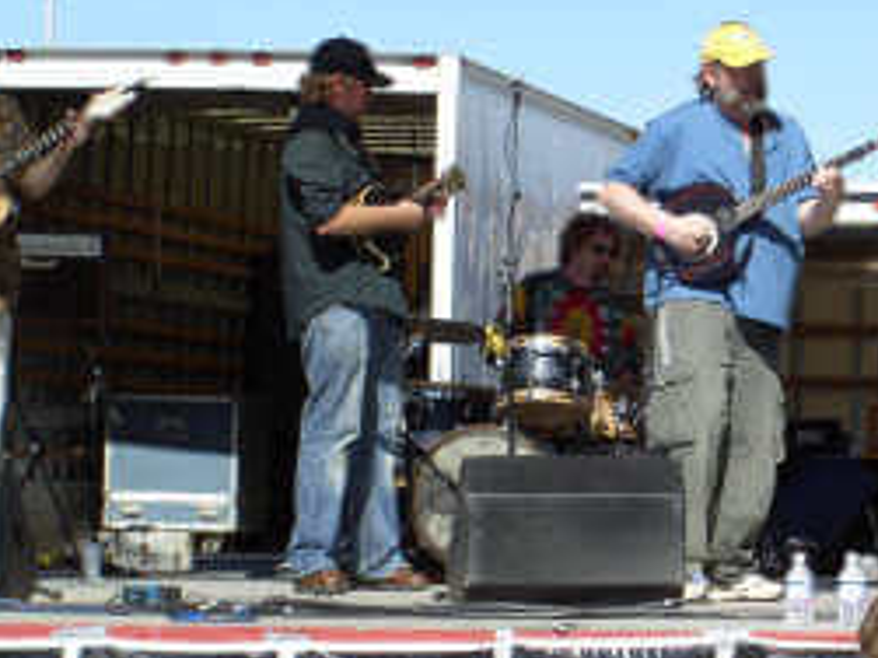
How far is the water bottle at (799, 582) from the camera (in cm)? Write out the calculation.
Edge pixels: (799, 549), (799, 622)
Physical size ≈ 22.0 cm
Size in pixels = 622 − 549 = 73 px
Focal length ≈ 2400 px
Depth = focal length × physical size / size in pixels = 2400 × 22.0 / 73 = 723.3 cm
